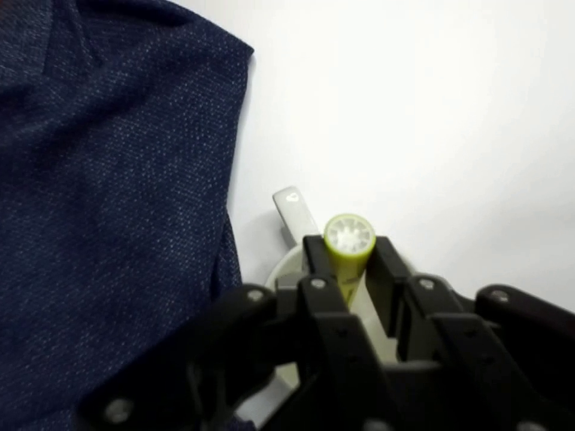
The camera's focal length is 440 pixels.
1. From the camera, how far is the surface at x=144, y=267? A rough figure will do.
Its depth is about 28 cm.
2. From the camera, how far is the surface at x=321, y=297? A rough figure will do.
Its depth is about 12 cm.
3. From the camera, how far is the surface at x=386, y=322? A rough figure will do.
Its depth is about 15 cm.
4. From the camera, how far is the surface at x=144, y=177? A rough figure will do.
Its depth is about 29 cm.
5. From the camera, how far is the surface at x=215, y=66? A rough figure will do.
Its depth is about 29 cm.
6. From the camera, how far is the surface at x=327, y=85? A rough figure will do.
Its depth is about 32 cm.
